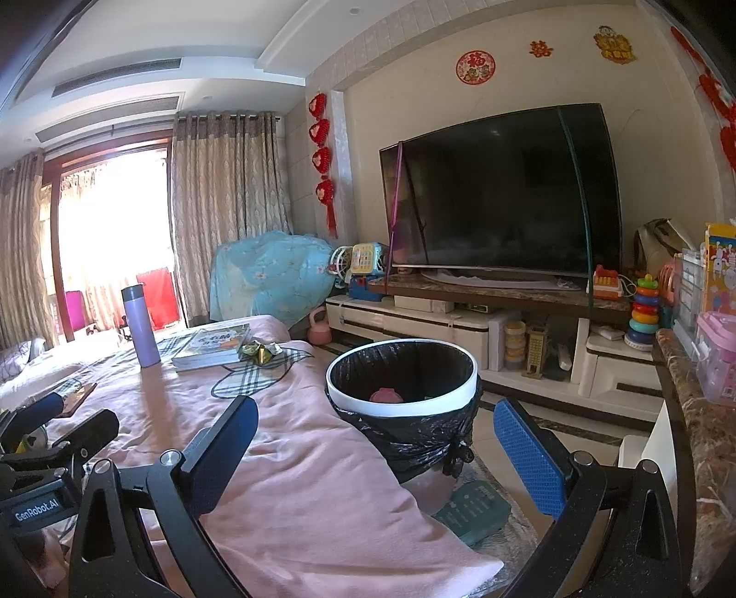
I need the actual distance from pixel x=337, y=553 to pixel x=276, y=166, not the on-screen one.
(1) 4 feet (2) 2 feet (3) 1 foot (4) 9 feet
4
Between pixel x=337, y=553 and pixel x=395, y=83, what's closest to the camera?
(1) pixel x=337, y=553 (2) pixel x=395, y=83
1
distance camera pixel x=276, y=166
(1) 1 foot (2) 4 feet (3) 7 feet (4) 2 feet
3
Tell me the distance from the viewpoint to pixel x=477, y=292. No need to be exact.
3 feet
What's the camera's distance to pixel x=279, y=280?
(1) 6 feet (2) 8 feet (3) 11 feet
1
